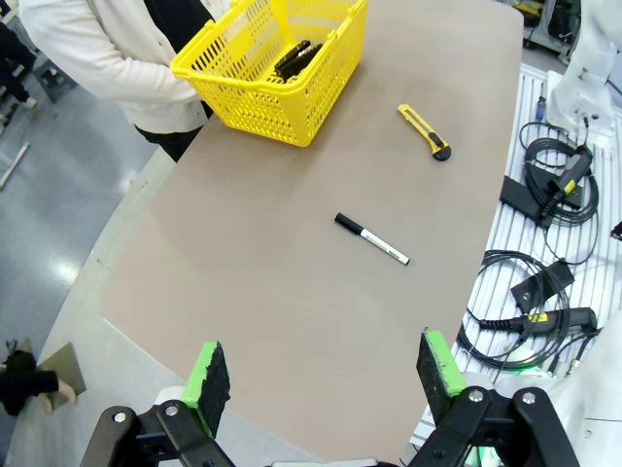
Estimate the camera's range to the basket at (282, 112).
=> 51.8 centimeters or so.
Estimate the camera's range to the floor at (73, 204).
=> 190.1 centimeters or so.
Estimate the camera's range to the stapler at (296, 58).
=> 69.9 centimeters or so.
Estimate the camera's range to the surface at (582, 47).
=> 55.7 centimeters or so.
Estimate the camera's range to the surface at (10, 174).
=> 222.3 centimeters or so.
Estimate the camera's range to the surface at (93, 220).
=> 181.2 centimeters or so.
